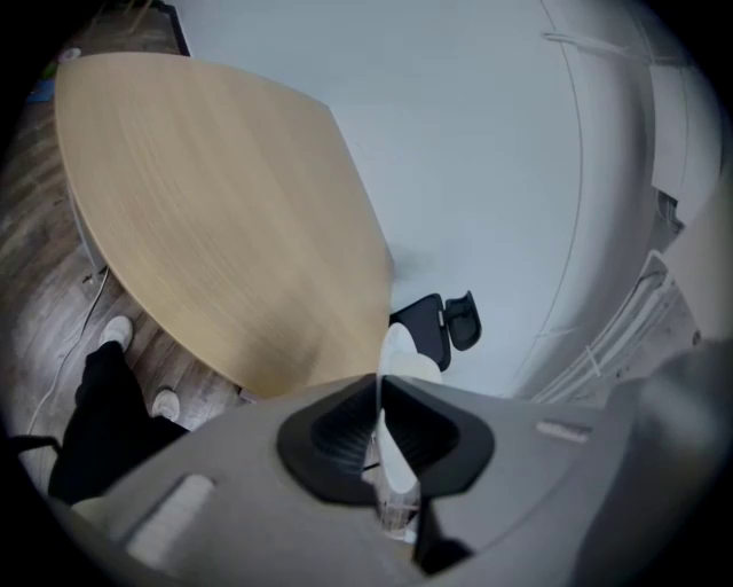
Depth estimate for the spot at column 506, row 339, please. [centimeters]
Its depth is about 152.7 cm.
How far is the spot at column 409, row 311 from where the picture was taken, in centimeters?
107.8 cm, roughly.
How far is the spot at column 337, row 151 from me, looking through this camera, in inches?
Somewhere near 22.6 in.
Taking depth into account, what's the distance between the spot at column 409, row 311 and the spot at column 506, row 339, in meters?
I'd say 1.349 m.
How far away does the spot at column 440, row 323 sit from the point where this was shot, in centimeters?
83.9 cm or so.
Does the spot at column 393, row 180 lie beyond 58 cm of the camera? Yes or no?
yes
